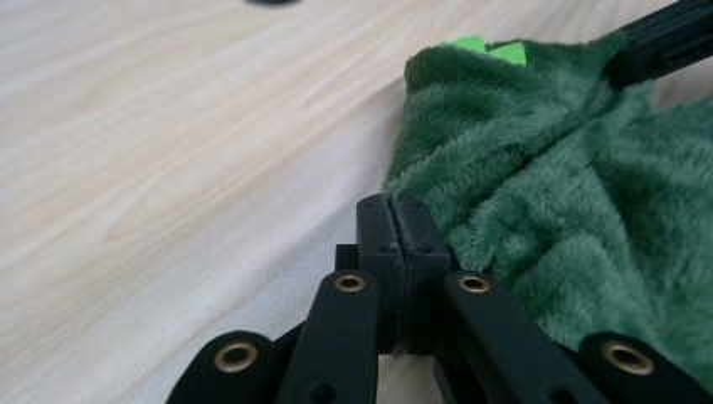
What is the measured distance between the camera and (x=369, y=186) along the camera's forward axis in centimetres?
15.6

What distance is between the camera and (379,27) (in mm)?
221

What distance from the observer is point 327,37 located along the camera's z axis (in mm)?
210

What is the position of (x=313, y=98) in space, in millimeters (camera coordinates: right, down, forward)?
(-21, -52, 182)

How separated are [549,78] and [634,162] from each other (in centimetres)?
4.1

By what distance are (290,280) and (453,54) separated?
9.9 cm

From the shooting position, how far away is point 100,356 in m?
0.111

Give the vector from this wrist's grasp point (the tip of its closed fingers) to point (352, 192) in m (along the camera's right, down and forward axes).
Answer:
(-0.011, -0.011, 0.040)

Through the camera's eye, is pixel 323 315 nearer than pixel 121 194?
Yes

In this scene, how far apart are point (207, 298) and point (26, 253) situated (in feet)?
0.215

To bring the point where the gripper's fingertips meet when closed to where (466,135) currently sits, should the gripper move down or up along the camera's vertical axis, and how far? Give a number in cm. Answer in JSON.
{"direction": "up", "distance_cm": 2.7}

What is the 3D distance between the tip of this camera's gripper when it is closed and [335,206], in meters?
0.040

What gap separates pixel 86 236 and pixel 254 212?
6.0 cm

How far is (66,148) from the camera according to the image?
0.494ft

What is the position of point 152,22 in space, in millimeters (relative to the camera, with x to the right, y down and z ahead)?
(-114, -100, 202)

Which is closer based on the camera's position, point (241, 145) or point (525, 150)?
point (525, 150)

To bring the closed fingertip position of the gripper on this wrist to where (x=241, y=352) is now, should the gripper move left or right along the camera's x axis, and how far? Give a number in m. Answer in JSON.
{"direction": "left", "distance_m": 0.028}

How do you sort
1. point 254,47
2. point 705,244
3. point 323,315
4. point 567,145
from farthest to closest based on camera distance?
point 254,47 → point 567,145 → point 705,244 → point 323,315

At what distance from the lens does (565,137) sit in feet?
0.389

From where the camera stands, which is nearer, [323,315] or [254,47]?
[323,315]

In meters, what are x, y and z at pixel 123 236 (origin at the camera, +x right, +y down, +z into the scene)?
(-0.085, 0.012, 0.132)

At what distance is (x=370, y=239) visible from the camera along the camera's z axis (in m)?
0.084

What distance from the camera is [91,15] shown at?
0.653ft

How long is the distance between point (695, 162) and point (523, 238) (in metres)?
0.049

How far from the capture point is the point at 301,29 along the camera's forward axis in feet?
0.696

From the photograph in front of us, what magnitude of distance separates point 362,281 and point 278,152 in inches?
4.05

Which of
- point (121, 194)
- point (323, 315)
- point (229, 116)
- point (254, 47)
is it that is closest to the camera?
point (323, 315)
